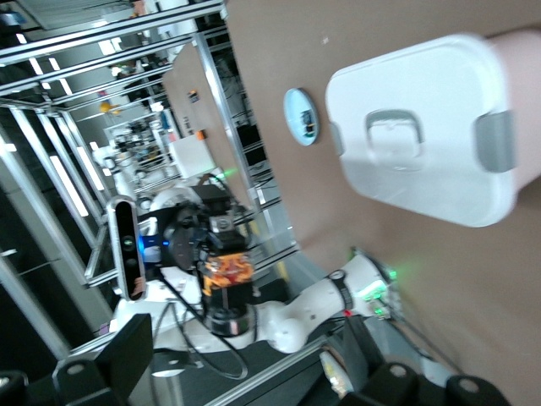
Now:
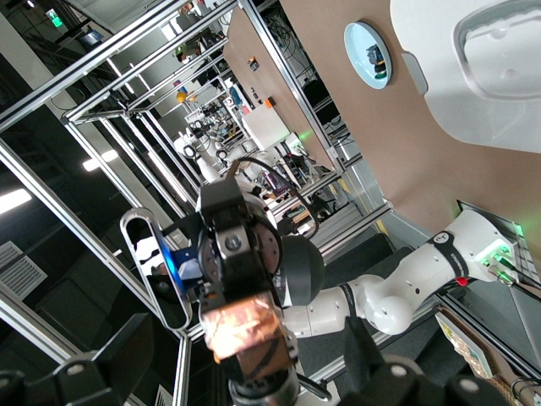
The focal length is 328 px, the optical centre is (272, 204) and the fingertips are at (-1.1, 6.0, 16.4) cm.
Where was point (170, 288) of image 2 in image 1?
[136, 265]
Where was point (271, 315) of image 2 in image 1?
[248, 267]
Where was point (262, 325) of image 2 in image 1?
[241, 272]
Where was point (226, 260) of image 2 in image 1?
[218, 233]
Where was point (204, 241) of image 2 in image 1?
[176, 230]
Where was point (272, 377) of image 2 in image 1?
[237, 309]
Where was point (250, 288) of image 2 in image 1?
[237, 249]
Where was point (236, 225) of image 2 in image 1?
[223, 214]
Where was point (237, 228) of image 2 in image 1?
[225, 216]
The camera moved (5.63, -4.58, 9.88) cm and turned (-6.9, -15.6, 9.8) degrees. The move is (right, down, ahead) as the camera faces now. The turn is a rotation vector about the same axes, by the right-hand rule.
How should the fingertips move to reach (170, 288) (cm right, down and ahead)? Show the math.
Same point in image 1: (136, 265)
Lens distortion: small
Corrected for the turn = (136, 265) rotated by (6.9, 15.6, -9.8) degrees = (241, 235)
Parallax in x = 241 - 170 = 71 px
Pixels from centre = 241 - 272 = -31 px
Depth = (focal length × move right - pixels from centre × move ahead) / parallax = (328 × 5.63 - (-31) × 9.88) / 71 = (1846.64 - (-306.28)) / 71 = 2152.92 / 71 = 30.3 cm
Right of the camera = (x - centre x) × depth / focal length = (170 - 272) × 30.3 / 328 = -9.4 cm
Down from the camera = (y - centre y) × depth / focal length = (288 - 204) × 30.3 / 328 = 7.8 cm
Offset = (right, down, depth) - fingertips = (-9.4, 7.8, 30.3) - (-1.1, 6.0, 16.4) = (-8.3, 1.8, 13.9) cm
If I closed now, would that point be between the fingertips? no
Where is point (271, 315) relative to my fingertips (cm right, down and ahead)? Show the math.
Same point in image 1: (248, 267)
Lens distortion: small
Corrected for the turn = (248, 267) rotated by (6.9, 15.6, -9.8) degrees = (345, 223)
Parallax in y = 223 - 315 = -92 px
Pixels from centre = 223 - 204 = 19 px
Depth = (focal length × move down - pixels from centre × move ahead) / parallax = (328 × (-4.58) - 19 × 9.88) / (-92) = (-1502.24 - 187.72) / (-92) = -1689.96 / (-92) = 18.4 cm
Right of the camera = (x - centre x) × depth / focal length = (271 - 272) × 18.4 / 328 = -0.1 cm
Down from the camera = (y - centre y) × depth / focal length = (315 - 204) × 18.4 / 328 = 6.2 cm
Offset = (right, down, depth) - fingertips = (-0.1, 6.2, 18.4) - (-1.1, 6.0, 16.4) = (1.0, 0.2, 2.0) cm
If I closed now, would that point be between the fingertips? no
